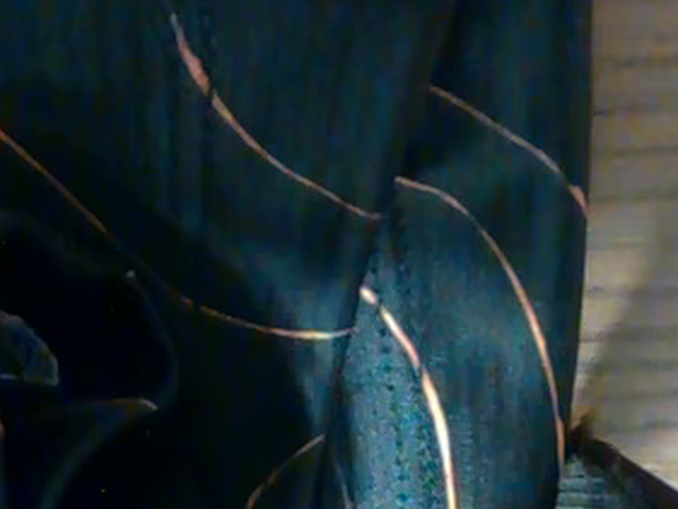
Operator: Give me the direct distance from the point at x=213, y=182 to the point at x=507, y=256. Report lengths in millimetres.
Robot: 29
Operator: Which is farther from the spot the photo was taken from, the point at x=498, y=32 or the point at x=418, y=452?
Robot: point at x=418, y=452
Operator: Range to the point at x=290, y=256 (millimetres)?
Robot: 74
